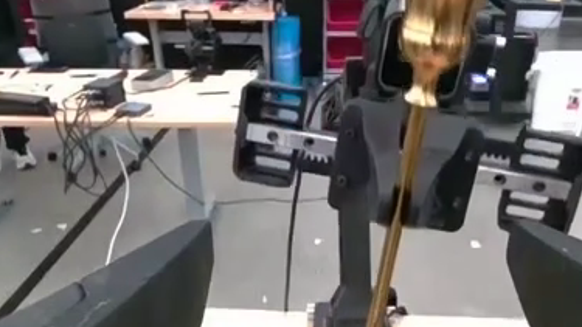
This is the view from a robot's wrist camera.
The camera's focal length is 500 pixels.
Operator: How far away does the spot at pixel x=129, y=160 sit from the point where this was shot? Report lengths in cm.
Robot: 350 cm.
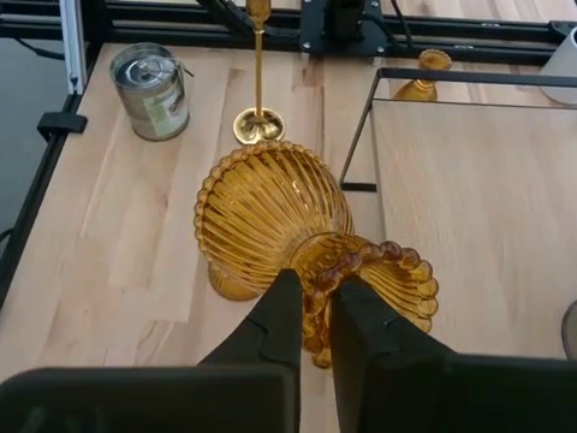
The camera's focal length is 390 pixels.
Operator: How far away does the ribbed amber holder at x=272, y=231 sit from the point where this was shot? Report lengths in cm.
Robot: 14 cm.
